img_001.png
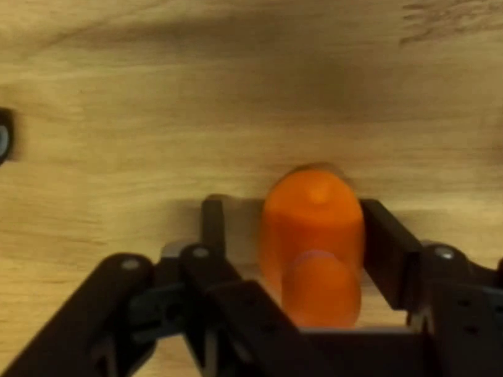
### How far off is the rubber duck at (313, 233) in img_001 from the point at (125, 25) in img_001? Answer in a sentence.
The real-world distance between the point at (125, 25) in img_001 and the rubber duck at (313, 233) in img_001 is approximately 9.4 centimeters.

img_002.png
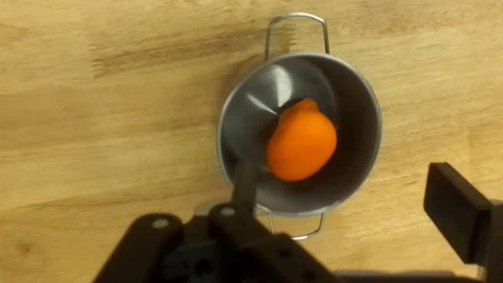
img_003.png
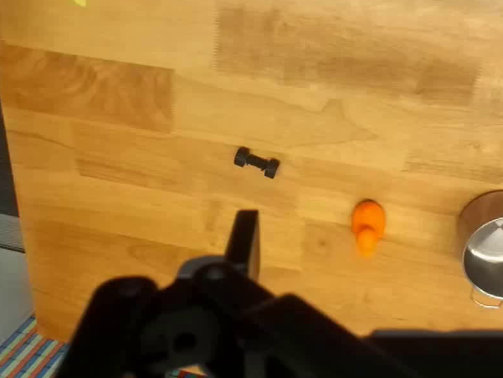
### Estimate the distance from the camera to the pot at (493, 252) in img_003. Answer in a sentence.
The pot at (493, 252) in img_003 lies at roughly 50.7 centimeters from the camera.

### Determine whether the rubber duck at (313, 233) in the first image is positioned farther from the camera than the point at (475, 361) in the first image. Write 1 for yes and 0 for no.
1

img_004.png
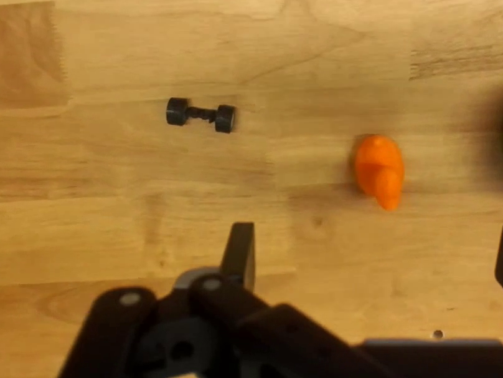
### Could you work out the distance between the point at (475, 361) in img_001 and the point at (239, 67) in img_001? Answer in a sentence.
The direct distance between the point at (475, 361) in img_001 and the point at (239, 67) in img_001 works out to 11.0 centimeters.

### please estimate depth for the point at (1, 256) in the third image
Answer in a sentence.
Seen from the camera, the point at (1, 256) in the third image lies at a depth of 186.4 centimeters.

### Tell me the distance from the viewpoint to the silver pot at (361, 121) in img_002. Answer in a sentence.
The distance from the camera to the silver pot at (361, 121) in img_002 is 25.5 centimeters.

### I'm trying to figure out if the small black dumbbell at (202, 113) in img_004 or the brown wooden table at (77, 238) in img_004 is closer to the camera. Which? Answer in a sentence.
In the comparison between the small black dumbbell at (202, 113) in img_004 and the brown wooden table at (77, 238) in img_004, the closer to the camera is the small black dumbbell.

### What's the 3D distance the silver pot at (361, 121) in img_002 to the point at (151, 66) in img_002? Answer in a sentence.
As the crow flies, the silver pot at (361, 121) in img_002 to the point at (151, 66) in img_002 is 14.3 centimeters.

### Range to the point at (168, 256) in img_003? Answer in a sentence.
The photo places the point at (168, 256) in img_003 at a depth of 64.6 centimeters.

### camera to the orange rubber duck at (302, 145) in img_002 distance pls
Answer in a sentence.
The scene depth at the orange rubber duck at (302, 145) in img_002 is 25.5 centimeters.

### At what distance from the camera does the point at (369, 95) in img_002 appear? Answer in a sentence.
The point at (369, 95) in img_002 sits 22.7 centimeters from the camera.

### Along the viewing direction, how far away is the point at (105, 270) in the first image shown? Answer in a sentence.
The depth of the point at (105, 270) in the first image shown is 11.1 centimeters.

